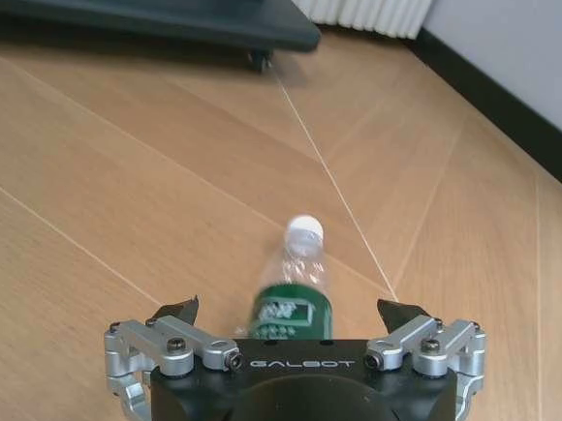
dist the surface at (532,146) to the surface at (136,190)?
66.2cm

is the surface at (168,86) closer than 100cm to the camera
yep

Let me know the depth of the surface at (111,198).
34.8cm

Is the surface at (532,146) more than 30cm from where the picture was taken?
yep

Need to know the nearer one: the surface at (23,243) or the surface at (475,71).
the surface at (23,243)

